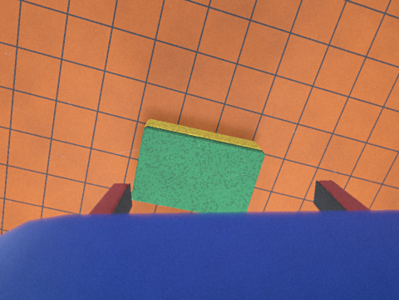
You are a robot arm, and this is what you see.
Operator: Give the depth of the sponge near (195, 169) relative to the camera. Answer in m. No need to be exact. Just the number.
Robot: 0.22
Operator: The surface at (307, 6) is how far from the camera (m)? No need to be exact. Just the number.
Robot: 0.21
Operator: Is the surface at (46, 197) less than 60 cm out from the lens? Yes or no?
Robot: yes
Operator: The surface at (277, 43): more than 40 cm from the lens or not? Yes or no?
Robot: no
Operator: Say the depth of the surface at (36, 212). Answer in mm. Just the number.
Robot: 254
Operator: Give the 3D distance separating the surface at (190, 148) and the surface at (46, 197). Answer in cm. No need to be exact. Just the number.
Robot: 14
